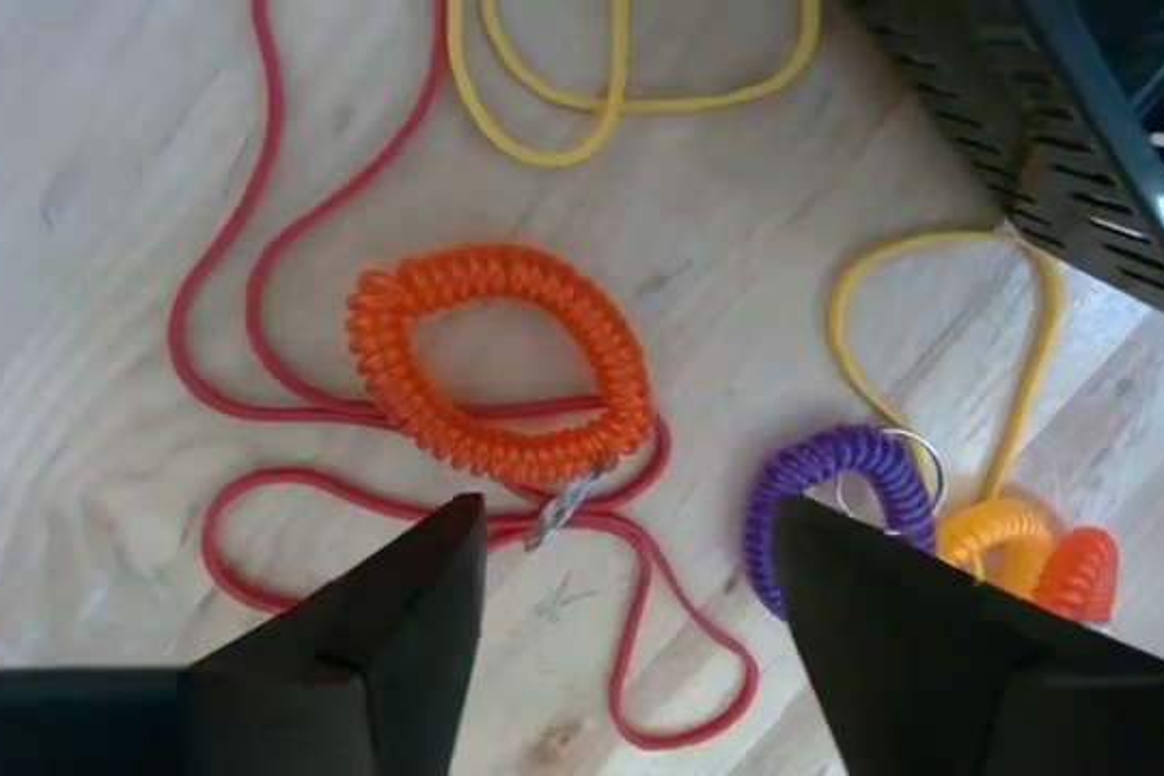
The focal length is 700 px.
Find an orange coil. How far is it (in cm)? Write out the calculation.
Position in the image: (466, 272)
Edges: (373, 398), (633, 333)
Span in pixels = √((633 - 373)² + (398 - 333)²) = 268 px
True span ≈ 4.7 cm
Distance = focal length · true span / span in pixels = 700 · 4.7 / 268 = 12.3 cm
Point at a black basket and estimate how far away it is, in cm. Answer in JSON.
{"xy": [1081, 89], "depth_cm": 8.4}
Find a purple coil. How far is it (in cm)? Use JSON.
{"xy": [850, 449], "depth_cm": 15.0}
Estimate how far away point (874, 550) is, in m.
0.083
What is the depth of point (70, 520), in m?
0.119
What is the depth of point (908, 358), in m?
0.156
